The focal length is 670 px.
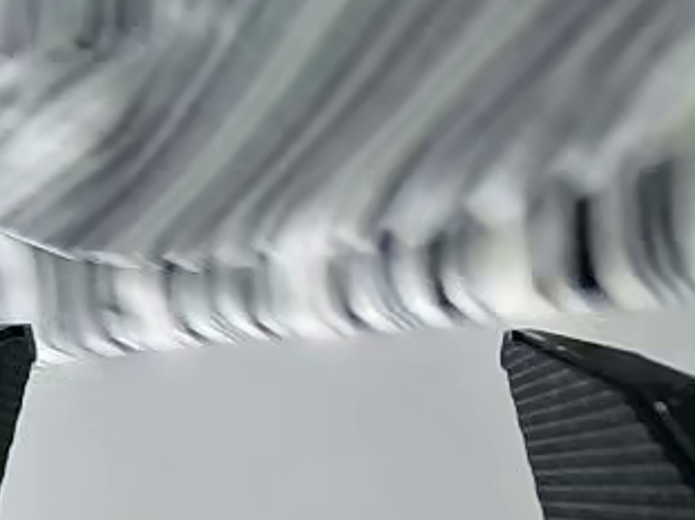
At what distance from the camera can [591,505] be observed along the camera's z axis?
0.251ft

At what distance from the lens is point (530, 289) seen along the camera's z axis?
129 millimetres

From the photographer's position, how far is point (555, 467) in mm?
86

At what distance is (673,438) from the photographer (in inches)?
2.51
